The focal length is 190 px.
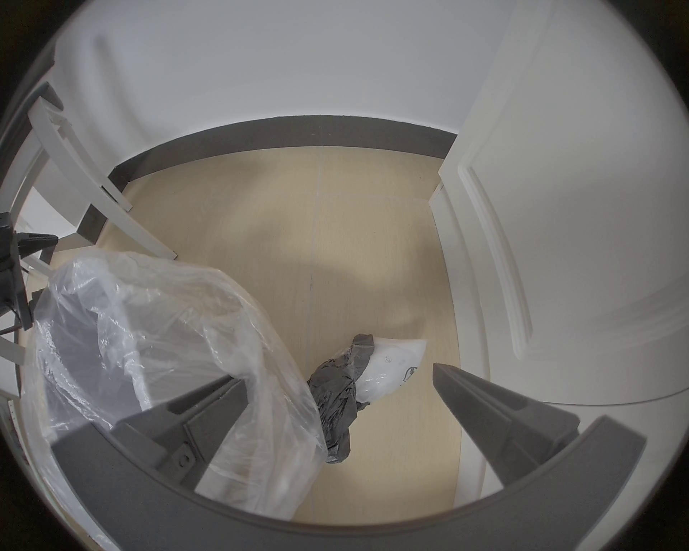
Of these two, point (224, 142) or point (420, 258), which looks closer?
point (420, 258)

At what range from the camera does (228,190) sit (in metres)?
0.389

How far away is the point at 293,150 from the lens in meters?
0.452

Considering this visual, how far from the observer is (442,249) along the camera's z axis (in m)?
0.361

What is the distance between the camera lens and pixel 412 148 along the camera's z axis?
1.514ft

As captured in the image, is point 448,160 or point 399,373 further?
point 448,160

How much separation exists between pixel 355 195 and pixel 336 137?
0.687 feet

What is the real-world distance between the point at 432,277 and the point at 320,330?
22.9cm

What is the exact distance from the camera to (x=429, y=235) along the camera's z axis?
0.372 meters

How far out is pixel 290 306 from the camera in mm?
302

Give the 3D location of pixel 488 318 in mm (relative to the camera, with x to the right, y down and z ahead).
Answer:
(194, 56, 209)

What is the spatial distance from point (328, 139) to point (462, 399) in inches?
22.87

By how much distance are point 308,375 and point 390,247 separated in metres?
0.270

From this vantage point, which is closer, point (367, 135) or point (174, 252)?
point (174, 252)

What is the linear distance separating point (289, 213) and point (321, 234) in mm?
87

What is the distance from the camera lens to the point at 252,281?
0.313 m

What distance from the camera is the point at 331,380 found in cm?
18.9

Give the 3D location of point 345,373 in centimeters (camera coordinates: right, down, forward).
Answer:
(0.1, 11.3, 20.4)

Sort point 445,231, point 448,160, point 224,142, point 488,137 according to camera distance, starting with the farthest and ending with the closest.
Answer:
point 224,142, point 445,231, point 448,160, point 488,137

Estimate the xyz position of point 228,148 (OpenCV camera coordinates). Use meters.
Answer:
(-0.344, -0.379, 0.426)

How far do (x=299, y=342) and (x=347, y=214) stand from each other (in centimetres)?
26.3

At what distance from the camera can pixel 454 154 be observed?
0.854 ft

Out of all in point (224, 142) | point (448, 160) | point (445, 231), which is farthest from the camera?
point (224, 142)
